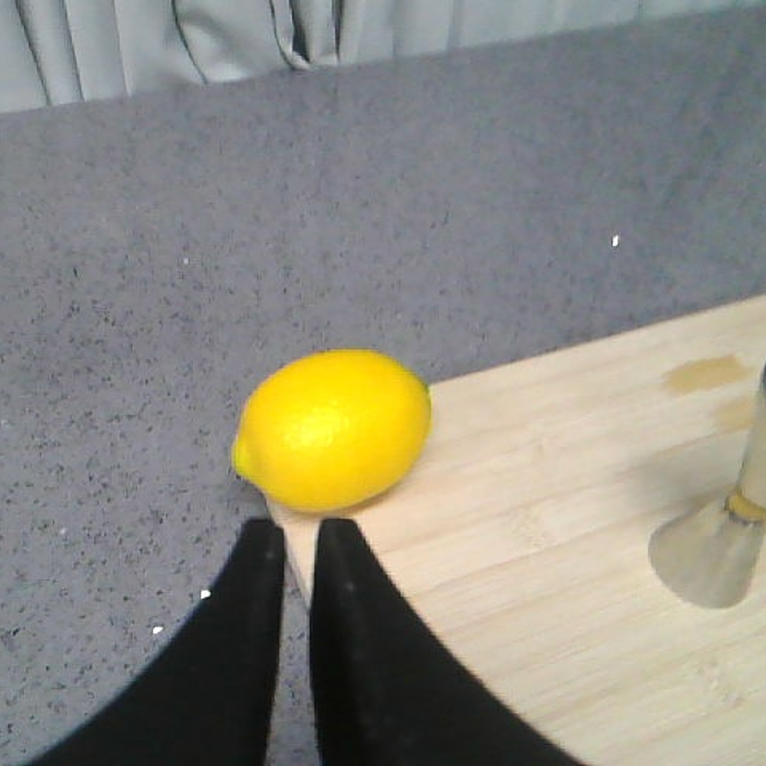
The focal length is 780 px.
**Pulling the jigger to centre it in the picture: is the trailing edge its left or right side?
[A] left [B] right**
[B] right

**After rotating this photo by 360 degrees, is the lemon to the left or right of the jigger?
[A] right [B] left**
[B] left

